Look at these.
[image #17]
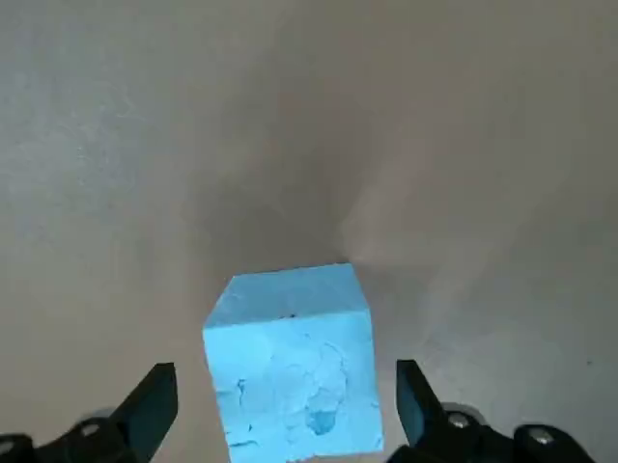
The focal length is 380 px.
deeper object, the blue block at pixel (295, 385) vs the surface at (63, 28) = surface at (63, 28)
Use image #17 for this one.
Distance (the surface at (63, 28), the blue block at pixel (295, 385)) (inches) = 7.0
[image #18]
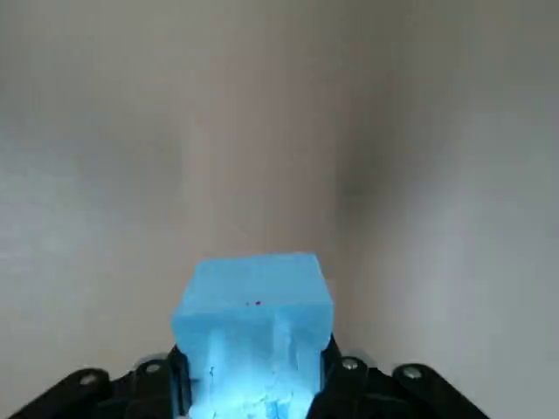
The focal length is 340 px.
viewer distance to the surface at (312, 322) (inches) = 4.8
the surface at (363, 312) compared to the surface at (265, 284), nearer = surface at (265, 284)
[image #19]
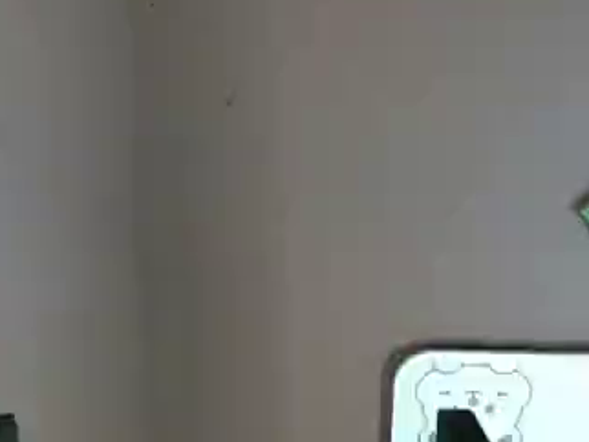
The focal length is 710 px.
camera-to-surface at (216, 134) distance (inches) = 23.0
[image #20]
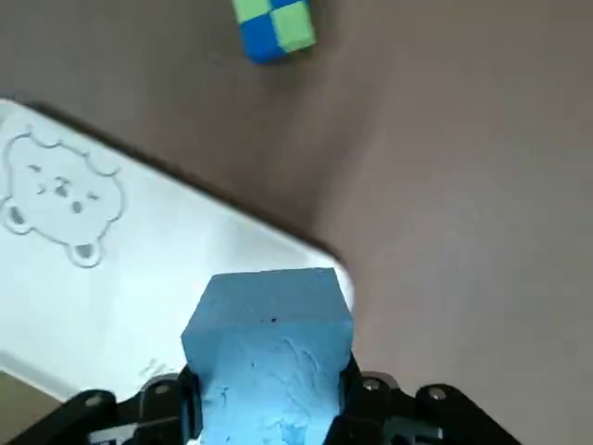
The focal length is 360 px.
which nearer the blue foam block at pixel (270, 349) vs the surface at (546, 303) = blue foam block at pixel (270, 349)
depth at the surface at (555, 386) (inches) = 9.6
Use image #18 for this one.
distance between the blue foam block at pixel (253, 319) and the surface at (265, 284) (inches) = 0.7
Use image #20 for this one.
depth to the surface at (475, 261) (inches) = 9.2
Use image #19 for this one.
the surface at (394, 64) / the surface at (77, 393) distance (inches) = 15.7
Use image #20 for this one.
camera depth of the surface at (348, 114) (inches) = 8.9
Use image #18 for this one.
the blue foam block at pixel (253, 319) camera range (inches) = 4.7
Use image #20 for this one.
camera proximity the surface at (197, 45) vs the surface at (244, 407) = surface at (244, 407)
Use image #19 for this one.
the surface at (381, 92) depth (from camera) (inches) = 22.8
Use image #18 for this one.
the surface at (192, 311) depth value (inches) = 4.7
